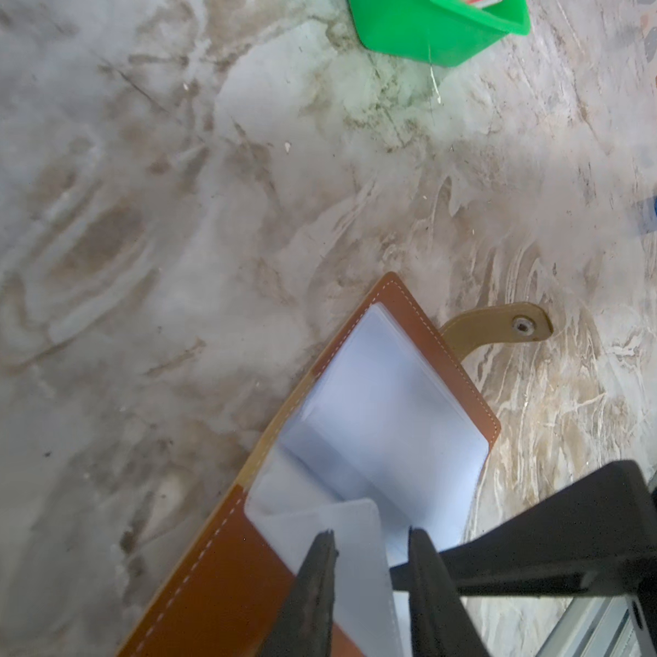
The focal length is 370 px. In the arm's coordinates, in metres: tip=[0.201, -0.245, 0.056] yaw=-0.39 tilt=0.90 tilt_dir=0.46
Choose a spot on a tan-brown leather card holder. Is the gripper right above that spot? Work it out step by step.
Tan-brown leather card holder: pixel (217, 581)
Where the gripper would land: (371, 550)
Error right in the image ~ -0.025 m
Error up in the image ~ -0.013 m
Image right, in the arm's axes = (cos(yaw), sin(yaw)) = (cos(-0.39), sin(-0.39)) = (0.925, -0.380)
Image up, in the arm's axes = (-sin(yaw), cos(yaw)) = (0.380, 0.925)
Move = error right * image right + error up * image up = -0.025 * (0.925, -0.380) + (-0.013) * (0.380, 0.925) = (-0.028, -0.003) m
Goal = tip + move = (0.201, -0.245) + (-0.028, -0.003) = (0.173, -0.248) m
Distance to move = sqrt((-0.028)**2 + (-0.003)**2) = 0.028 m
Lined up (within 0.02 m)? 0.028 >= 0.02, so no
